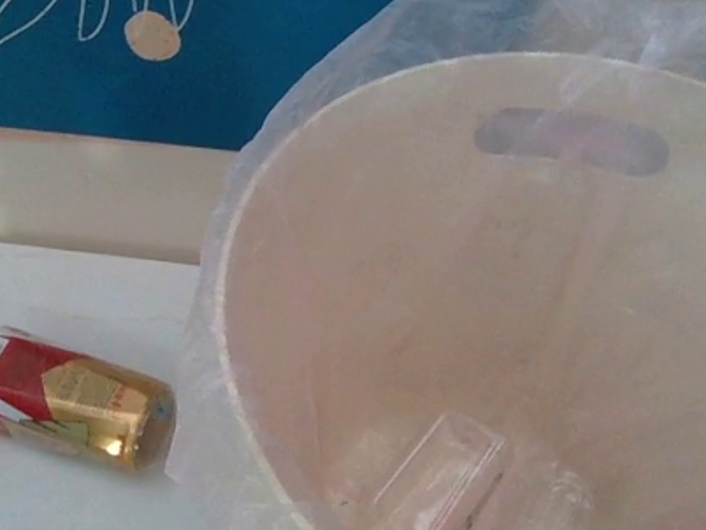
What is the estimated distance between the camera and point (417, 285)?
1.295ft

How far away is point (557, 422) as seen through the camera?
0.45m

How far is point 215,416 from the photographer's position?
0.631 ft

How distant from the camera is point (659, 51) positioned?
12.13 inches

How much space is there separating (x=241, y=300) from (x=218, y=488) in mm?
70

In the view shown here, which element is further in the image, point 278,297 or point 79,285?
point 79,285

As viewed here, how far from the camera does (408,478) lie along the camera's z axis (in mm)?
466

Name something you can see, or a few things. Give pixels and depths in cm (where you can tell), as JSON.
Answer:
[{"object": "bin", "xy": [439, 253], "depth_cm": 38.1}, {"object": "clear bottle", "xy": [439, 490]}]

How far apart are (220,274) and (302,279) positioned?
0.326 ft

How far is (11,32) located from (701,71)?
1.309 ft

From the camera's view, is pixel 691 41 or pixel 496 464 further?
pixel 496 464

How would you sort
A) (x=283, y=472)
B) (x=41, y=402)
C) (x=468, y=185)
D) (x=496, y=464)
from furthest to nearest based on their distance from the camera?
(x=496, y=464) > (x=41, y=402) > (x=468, y=185) > (x=283, y=472)

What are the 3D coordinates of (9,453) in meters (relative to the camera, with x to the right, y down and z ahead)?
(-0.249, 0.136, 0.471)

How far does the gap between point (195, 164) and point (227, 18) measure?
0.12 meters

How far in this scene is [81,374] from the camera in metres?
0.45

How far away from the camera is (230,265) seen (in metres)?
0.22

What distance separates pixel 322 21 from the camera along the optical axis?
1.403 feet

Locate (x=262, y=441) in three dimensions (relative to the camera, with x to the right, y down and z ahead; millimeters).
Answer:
(-25, 48, 184)
